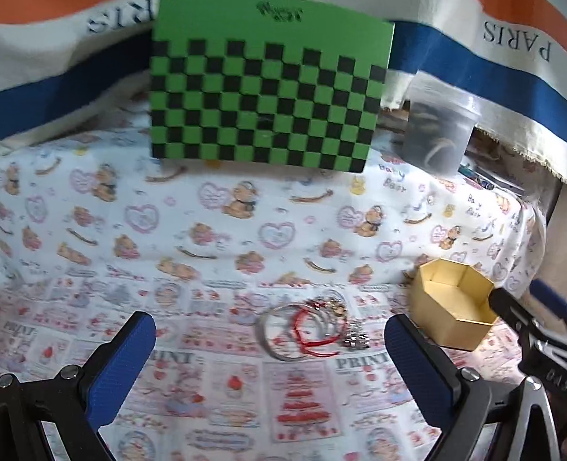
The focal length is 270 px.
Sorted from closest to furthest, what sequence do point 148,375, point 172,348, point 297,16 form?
point 297,16
point 148,375
point 172,348

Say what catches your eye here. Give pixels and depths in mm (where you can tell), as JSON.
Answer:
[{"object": "open gold hexagonal box", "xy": [452, 310]}, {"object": "green checkered box", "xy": [270, 83], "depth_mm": 169}]

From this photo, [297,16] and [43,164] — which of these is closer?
[297,16]

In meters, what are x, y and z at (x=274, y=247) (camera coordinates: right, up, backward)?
(-0.009, -0.017, -0.271)

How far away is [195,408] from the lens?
154 mm

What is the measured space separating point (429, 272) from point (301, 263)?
0.591 feet

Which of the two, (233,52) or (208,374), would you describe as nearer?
(233,52)

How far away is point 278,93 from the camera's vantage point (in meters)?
0.17

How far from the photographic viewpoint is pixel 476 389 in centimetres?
5.4

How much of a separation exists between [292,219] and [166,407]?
0.646 feet

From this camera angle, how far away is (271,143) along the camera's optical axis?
19.5 cm

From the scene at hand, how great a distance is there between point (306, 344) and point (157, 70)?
25.2cm

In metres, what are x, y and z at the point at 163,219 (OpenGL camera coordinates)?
(-0.112, 0.011, -0.236)

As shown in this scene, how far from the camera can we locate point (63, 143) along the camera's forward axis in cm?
20.7

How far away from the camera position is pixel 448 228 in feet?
0.97

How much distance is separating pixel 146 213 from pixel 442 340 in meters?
0.32

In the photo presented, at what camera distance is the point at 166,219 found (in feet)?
0.78

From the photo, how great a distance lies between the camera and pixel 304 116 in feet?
0.61
